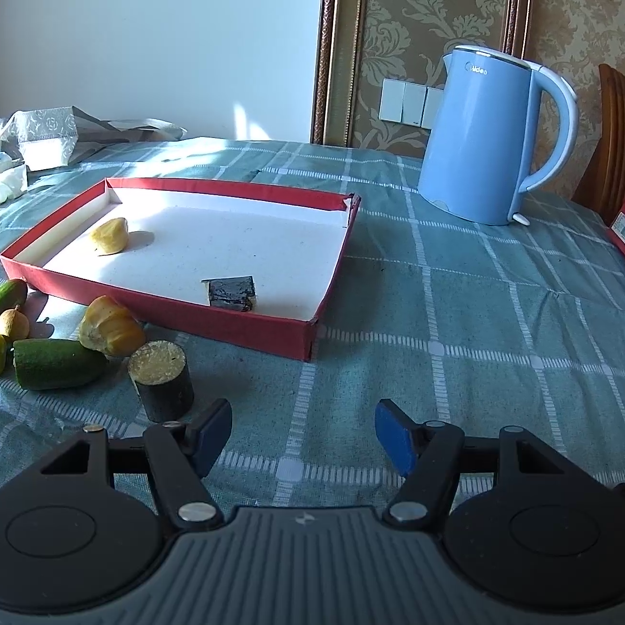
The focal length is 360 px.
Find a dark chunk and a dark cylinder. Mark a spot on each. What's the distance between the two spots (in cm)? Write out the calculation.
Dark chunk: at (230, 291), depth ≈ 22.7 cm
Dark cylinder: at (162, 381), depth ≈ 17.6 cm
Gap across the image ≈ 5.7 cm
Depth gap = 22.7 - 17.6 = 5.1 cm
Total distance = √(gap across the image² + depth gap²) = √(5.7² + 5.1²) = 7.6 cm
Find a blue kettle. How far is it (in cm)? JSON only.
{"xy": [489, 139], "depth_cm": 36.2}
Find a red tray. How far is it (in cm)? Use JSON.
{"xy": [191, 316], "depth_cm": 22.6}
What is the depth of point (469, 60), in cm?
32.0
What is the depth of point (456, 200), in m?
0.42
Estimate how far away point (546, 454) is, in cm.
6.8
